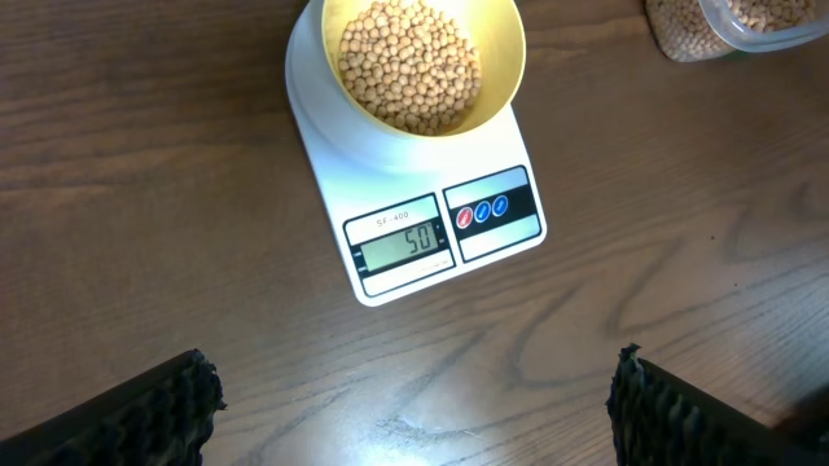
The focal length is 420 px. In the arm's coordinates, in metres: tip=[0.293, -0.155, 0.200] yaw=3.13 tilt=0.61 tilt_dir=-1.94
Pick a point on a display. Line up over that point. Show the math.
Display: pixel (412, 241)
Where the gripper would land: (346, 313)
Error right in the picture ≈ 0.042 m
Error up in the picture ≈ 0.049 m
Picture right, in the arm's axes = (cos(yaw), sin(yaw)) = (cos(3.13), sin(3.13)) = (-1.000, 0.012)
Picture up, in the arm's axes = (-sin(yaw), cos(yaw)) = (-0.012, -1.000)
Move = error right · picture right + error up · picture up = 0.042 · (-1.000, 0.012) + 0.049 · (-0.012, -1.000) = (-0.043, -0.048) m
Target = tip + move = (0.293, -0.155) + (-0.043, -0.048) = (0.250, -0.203) m
Distance to move = √((-0.043)² + (-0.048)²) = 0.064 m
Already lined up (within 0.02 m)? 0.064 ≥ 0.02, so no
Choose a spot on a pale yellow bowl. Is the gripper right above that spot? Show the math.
Pale yellow bowl: pixel (499, 70)
Where the gripper would land: (346, 313)
Error right in the picture ≈ 0.087 m
Error up in the picture ≈ 0.156 m
Picture right, in the arm's axes = (cos(yaw), sin(yaw)) = (cos(3.13), sin(3.13)) = (-1.000, 0.012)
Picture up, in the arm's axes = (-sin(yaw), cos(yaw)) = (-0.012, -1.000)
Move = error right · picture right + error up · picture up = 0.087 · (-1.000, 0.012) + 0.156 · (-0.012, -1.000) = (-0.089, -0.155) m
Target = tip + move = (0.293, -0.155) + (-0.089, -0.155) = (0.204, -0.310) m
Distance to move = √((-0.089)² + (-0.155)²) = 0.179 m
Lined up (within 0.02 m)? 0.179 ≥ 0.02, so no
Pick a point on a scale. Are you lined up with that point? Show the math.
Scale: pixel (433, 202)
Where the gripper would land: (346, 313)
Error right in the picture ≈ 0.056 m
Error up in the picture ≈ 0.077 m
Picture right, in the arm's axes = (cos(yaw), sin(yaw)) = (cos(3.13), sin(3.13)) = (-1.000, 0.012)
Picture up, in the arm's axes = (-sin(yaw), cos(yaw)) = (-0.012, -1.000)
Move = error right · picture right + error up · picture up = 0.056 · (-1.000, 0.012) + 0.077 · (-0.012, -1.000) = (-0.057, -0.076) m
Target = tip + move = (0.293, -0.155) + (-0.057, -0.076) = (0.236, -0.231) m
Distance to move = √((-0.057)² + (-0.076)²) = 0.095 m
Lined up (within 0.02 m)? 0.095 ≥ 0.02, so no
